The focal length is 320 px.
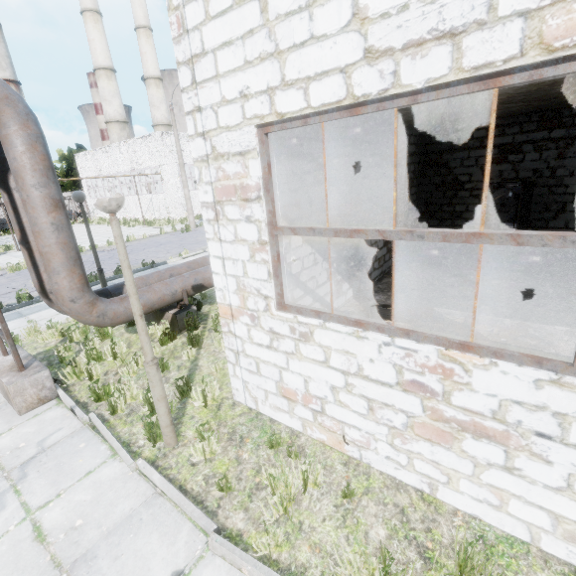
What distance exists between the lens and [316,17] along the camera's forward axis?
2.57m

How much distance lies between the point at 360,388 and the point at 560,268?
8186mm

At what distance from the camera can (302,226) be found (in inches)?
135

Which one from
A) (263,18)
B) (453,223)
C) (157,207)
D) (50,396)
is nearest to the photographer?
(263,18)

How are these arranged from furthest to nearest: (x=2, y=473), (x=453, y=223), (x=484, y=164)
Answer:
(x=453, y=223) → (x=484, y=164) → (x=2, y=473)

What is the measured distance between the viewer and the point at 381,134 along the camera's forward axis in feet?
25.7

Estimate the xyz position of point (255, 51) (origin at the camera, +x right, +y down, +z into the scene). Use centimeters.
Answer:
(-31, -228, 299)

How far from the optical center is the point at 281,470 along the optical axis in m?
3.58

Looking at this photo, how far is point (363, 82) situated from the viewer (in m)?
2.52

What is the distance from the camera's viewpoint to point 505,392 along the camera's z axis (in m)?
2.66

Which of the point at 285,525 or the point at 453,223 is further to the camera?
the point at 453,223

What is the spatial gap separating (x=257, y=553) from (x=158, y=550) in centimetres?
98

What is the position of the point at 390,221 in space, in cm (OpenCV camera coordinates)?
(298, -192, 912)

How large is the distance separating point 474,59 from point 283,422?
14.8ft

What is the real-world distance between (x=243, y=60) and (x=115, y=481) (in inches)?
198

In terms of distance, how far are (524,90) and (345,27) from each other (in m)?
4.85

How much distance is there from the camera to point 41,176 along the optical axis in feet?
16.7

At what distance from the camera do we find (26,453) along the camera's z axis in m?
4.57

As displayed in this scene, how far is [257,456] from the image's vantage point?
415cm

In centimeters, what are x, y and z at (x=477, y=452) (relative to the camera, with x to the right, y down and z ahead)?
(176, 152, 299)

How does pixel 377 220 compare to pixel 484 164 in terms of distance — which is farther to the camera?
pixel 484 164

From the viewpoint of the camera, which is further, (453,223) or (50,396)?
(453,223)

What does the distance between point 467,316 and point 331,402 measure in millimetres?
3995
